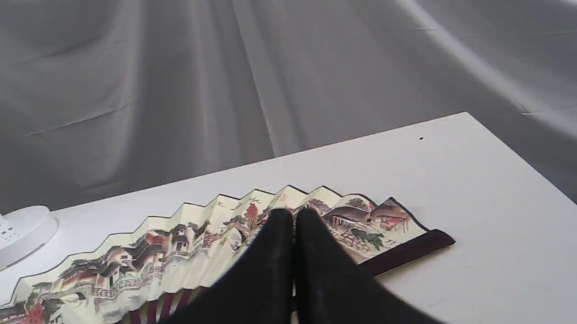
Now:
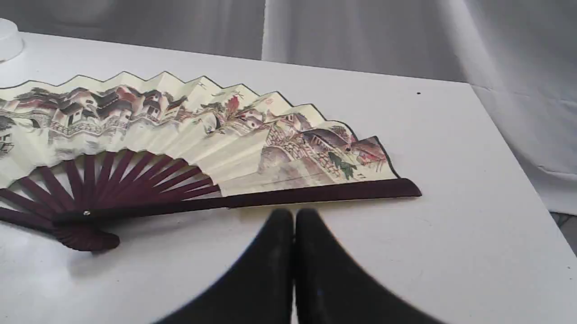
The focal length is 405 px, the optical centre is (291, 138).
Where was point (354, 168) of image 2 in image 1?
[381, 236]
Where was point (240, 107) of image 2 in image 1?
[259, 212]
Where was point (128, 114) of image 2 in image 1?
[160, 257]
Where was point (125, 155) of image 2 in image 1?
[166, 299]
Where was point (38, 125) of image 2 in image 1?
[83, 296]
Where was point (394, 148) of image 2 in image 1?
[414, 201]
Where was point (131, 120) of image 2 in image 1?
[164, 261]
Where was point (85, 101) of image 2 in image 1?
[121, 258]
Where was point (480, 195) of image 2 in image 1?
[513, 221]
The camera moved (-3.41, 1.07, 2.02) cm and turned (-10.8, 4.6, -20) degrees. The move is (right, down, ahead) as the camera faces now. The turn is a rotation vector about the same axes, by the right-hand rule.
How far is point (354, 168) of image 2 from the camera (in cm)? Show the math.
In image 1: (381, 236)
Lens distortion: small
Without the rotation = (381, 236) rotated by (10.8, -4.6, 20) degrees = (321, 177)
Parallax in x = 321 − 354 = -33 px
Pixels from centre = 321 − 291 = 30 px
Depth = (focal length × move right − pixels from centre × move ahead) / parallax = (405 × (-3.41) − 30 × 2.02) / (-33) = (-1381.05 − 60.6) / (-33) = -1441.65 / (-33) = 43.7 cm
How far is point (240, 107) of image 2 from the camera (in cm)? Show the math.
In image 1: (259, 212)
Lens distortion: small
Without the rotation = (259, 212) rotated by (10.8, -4.6, 20) degrees = (217, 116)
Parallax in x = 217 − 240 = -23 px
Pixels from centre = 217 − 291 = -74 px
Depth = (focal length × move right − pixels from centre × move ahead) / parallax = (405 × (-3.41) − (-74) × 2.02) / (-23) = (-1381.05 − (-149.48)) / (-23) = -1231.57 / (-23) = 53.5 cm
